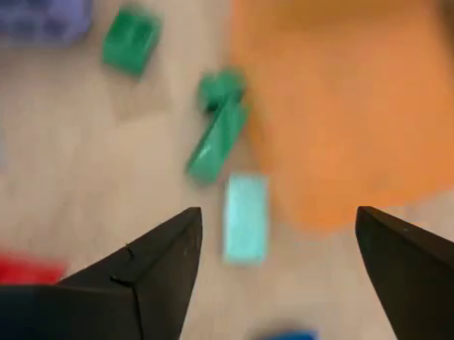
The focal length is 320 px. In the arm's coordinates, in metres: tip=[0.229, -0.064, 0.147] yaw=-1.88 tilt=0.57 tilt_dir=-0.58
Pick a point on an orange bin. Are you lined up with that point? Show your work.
Orange bin: pixel (355, 93)
Where the gripper would land: (229, 222)
Offset right in the picture ≈ 0.120 m
Offset up in the picture ≈ 0.121 m
Picture right, in the arm's axes = (cos(yaw), sin(yaw)) = (cos(-1.88), sin(-1.88)) = (-0.304, -0.953)
Picture up, in the arm's axes = (-sin(yaw), cos(yaw)) = (0.953, -0.304)
Move = offset right × picture right + offset up × picture up = 0.120 × (-0.304, -0.953) + 0.121 × (0.953, -0.304) = (0.079, -0.151) m
Target = tip + move = (0.229, -0.064) + (0.079, -0.151) = (0.308, -0.215) m
Distance to move = √(0.079² + (-0.151)²) = 0.170 m
Lined up (within 0.02 m)? 0.170 ≥ 0.02, so no
